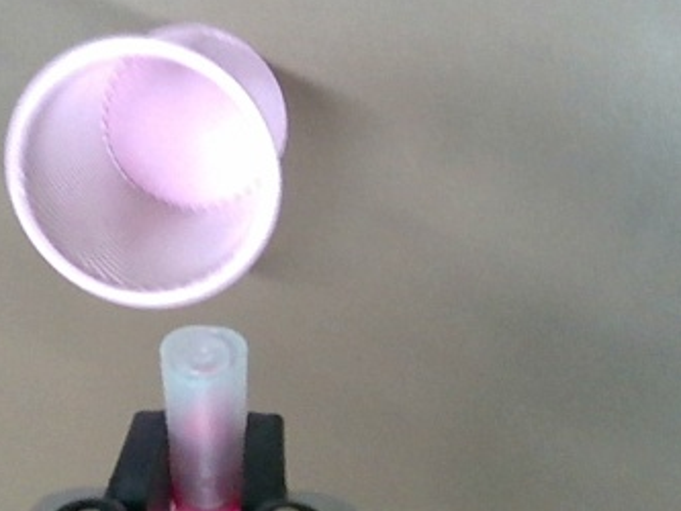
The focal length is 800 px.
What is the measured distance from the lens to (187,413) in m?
0.14

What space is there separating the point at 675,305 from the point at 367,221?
142mm

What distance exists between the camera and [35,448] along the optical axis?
401 millimetres

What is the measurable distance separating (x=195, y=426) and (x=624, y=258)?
10.47 inches

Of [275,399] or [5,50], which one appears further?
[275,399]

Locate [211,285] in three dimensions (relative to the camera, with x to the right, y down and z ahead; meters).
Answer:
(-0.043, 0.010, 0.264)

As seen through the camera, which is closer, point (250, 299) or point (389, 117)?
point (389, 117)

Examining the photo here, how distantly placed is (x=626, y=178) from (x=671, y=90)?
40 millimetres

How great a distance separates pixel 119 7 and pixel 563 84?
0.19 metres

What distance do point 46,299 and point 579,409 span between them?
0.26 metres

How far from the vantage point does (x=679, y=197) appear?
351 millimetres

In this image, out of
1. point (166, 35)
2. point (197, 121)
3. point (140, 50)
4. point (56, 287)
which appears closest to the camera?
point (140, 50)

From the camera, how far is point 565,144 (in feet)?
1.12

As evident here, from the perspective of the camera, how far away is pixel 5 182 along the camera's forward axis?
0.35 metres

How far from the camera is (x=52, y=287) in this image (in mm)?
368

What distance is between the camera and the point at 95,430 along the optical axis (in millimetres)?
397

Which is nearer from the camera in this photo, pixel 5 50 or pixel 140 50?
pixel 140 50

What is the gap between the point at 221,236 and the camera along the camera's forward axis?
0.30 metres

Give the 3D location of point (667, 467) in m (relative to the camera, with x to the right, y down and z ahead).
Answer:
(0.153, 0.099, 0.400)

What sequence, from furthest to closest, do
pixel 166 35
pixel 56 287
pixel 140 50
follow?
1. pixel 56 287
2. pixel 166 35
3. pixel 140 50

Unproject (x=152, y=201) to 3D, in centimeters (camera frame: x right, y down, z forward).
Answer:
(-8.2, -2.4, 34.0)

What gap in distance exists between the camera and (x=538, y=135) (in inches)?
13.45

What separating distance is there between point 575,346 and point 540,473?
6.9 cm
